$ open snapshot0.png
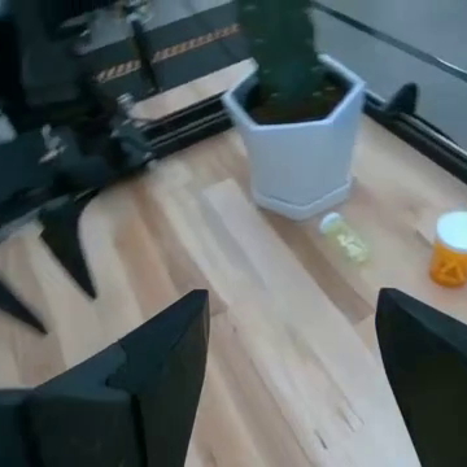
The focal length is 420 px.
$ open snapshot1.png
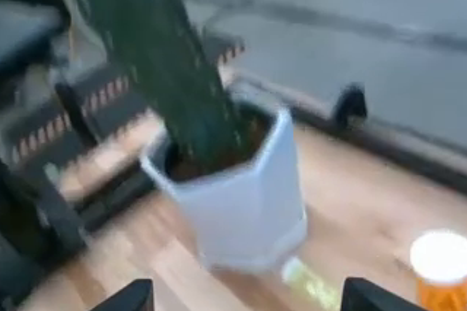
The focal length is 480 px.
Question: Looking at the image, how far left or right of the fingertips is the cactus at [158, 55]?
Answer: left 0.047 m

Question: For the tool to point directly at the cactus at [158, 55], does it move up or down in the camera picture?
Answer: up

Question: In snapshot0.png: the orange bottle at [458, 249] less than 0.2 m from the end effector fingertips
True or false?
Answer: false

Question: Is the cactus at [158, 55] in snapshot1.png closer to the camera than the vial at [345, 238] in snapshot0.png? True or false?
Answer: true

